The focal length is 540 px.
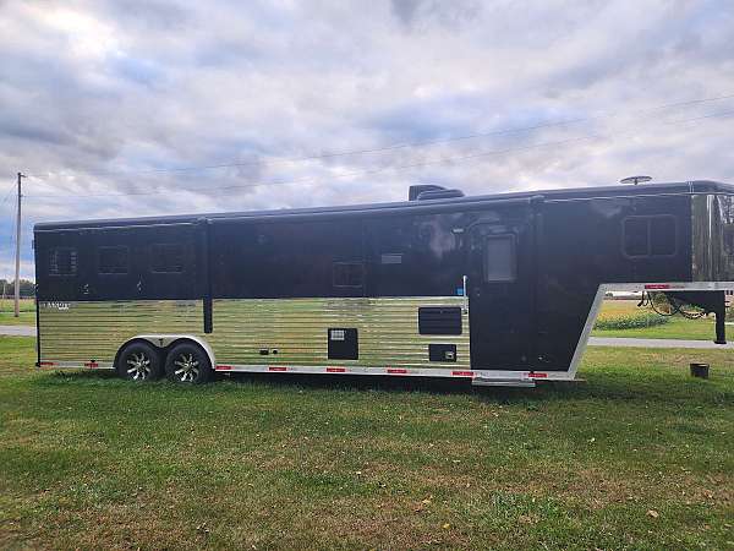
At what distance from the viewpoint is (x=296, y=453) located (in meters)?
5.75

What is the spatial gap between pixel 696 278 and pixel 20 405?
390 inches

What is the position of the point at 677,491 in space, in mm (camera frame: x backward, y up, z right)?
(-4695, -1874, 2692)

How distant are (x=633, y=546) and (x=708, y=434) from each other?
3346 millimetres

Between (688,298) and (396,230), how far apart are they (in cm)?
435

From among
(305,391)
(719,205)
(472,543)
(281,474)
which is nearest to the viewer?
(472,543)

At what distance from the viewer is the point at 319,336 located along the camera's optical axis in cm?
885

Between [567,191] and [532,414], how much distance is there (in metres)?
3.21

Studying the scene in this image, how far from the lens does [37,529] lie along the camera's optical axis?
413cm

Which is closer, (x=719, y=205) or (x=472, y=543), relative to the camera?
(x=472, y=543)

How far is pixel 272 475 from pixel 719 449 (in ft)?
15.4

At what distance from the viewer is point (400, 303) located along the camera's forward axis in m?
8.48

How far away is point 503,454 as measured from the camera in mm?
5629

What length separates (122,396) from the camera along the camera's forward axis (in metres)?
8.50

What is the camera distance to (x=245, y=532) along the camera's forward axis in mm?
4047

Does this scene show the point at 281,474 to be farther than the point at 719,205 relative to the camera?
No

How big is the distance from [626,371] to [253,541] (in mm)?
9070

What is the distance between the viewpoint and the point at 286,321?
9.00 meters

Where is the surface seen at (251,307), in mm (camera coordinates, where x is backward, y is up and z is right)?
(-9172, -550, -1960)

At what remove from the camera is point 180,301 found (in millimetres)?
9445

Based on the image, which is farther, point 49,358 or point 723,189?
point 49,358

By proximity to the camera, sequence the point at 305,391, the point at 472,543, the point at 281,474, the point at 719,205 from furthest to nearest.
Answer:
the point at 305,391
the point at 719,205
the point at 281,474
the point at 472,543

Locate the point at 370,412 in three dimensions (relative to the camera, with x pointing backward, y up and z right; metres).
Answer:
(-7.43, -1.87, 0.04)
